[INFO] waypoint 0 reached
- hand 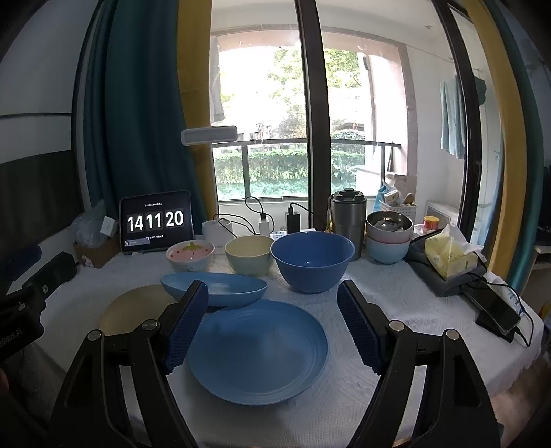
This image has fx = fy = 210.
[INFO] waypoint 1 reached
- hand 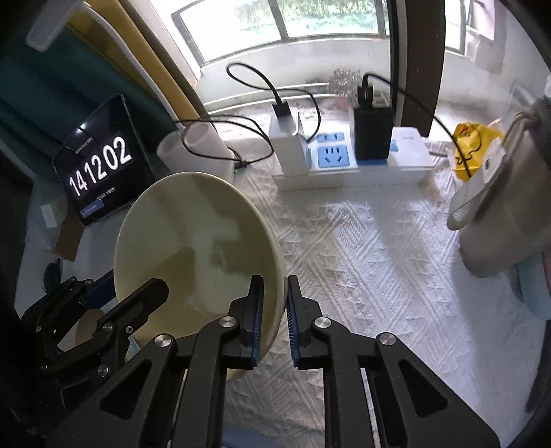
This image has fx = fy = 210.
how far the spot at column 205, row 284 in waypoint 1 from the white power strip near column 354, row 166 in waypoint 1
18.0 cm.
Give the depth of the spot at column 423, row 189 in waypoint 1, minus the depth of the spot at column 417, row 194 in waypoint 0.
-183.6 cm.
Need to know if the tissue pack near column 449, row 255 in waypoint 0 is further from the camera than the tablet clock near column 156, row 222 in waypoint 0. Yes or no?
No.
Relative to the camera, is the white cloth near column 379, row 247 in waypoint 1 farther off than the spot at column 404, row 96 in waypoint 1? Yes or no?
No.
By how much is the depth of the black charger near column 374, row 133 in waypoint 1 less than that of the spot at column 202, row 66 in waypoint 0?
30.5 cm.
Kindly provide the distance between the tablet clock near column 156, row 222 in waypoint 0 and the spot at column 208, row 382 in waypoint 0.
51.7 cm.
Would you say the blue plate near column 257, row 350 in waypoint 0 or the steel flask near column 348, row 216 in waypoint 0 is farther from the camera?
The steel flask.
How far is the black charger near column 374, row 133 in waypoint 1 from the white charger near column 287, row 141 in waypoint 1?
8.1 cm.
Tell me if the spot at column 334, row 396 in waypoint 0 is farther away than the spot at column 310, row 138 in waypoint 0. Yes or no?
No.
